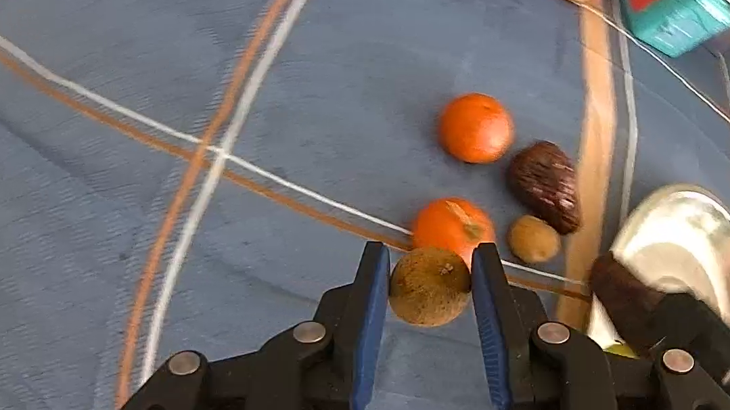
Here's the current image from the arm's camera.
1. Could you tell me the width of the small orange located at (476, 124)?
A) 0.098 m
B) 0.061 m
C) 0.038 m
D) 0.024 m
C
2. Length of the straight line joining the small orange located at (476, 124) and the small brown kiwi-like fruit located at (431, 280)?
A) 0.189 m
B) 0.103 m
B
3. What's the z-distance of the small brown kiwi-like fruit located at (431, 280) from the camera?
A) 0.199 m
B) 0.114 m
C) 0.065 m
B
